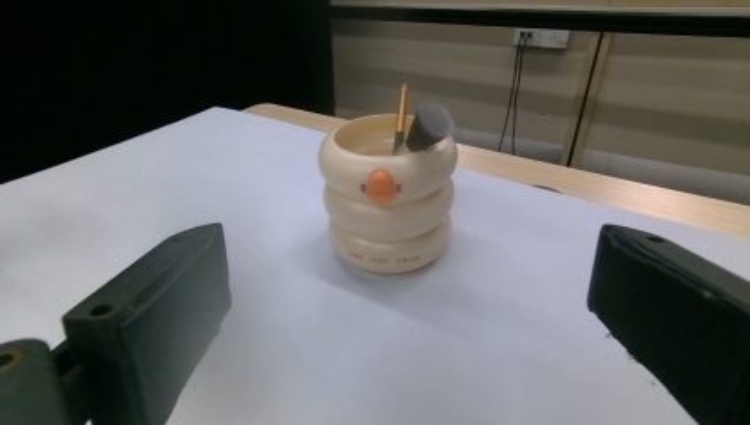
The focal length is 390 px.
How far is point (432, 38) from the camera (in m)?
1.479
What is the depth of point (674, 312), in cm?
6.9
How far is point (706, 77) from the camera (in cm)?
112.9
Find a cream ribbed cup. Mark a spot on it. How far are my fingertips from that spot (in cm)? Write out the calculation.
Where the fingertips would meet: pixel (404, 233), depth ≈ 11.2 cm
Cream ribbed cup: pixel (390, 192), depth ≈ 24.8 cm
Forward = object depth - fingertip depth = 24.8 - 11.2 = 13.6 cm
Right of the fingertips ≈ 0.1 cm
Down from the fingertips ≈ -1.9 cm
Straight-line distance = √(forward² + right² + down²) = √(13.6² + 0.1² + (-1.9)²) = 13.7 cm
